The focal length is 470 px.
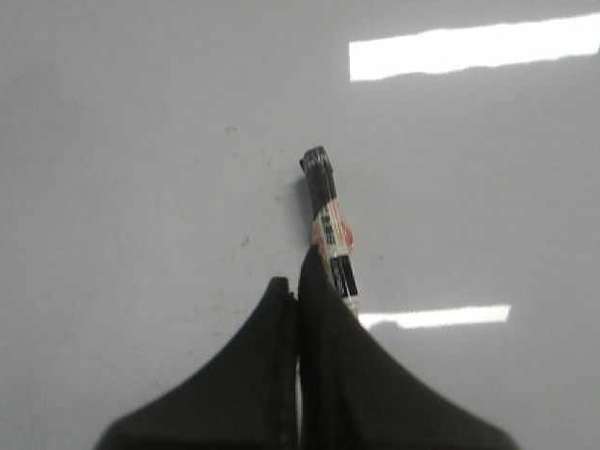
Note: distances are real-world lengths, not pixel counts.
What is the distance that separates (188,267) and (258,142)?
0.366 ft

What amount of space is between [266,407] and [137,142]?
13.79 inches

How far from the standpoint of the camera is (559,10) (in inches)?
15.44

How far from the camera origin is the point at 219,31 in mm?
400

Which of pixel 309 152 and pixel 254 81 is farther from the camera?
pixel 254 81

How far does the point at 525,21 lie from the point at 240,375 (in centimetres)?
42.2

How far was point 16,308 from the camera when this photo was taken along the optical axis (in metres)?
0.35

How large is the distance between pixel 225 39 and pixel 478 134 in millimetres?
225

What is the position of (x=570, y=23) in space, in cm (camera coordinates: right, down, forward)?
(22.8, -17.0, 38.9)

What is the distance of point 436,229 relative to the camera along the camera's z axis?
1.159ft

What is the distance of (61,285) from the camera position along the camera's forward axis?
0.35m

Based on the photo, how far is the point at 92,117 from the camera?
386 mm

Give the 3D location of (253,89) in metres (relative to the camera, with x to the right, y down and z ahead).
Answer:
(-0.039, -0.113, 0.386)

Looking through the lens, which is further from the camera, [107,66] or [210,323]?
[107,66]

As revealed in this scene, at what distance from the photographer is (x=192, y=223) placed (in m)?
0.36

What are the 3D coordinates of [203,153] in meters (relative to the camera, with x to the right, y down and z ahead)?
(-0.078, -0.058, 0.374)

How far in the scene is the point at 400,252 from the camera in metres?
0.35

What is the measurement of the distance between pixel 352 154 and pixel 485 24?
164 millimetres

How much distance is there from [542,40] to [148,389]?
0.41 m

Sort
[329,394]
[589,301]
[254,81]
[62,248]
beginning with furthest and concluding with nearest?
[254,81], [62,248], [589,301], [329,394]

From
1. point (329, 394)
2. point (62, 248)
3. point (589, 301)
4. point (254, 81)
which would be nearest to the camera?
point (329, 394)

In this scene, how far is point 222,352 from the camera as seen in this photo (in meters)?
0.09
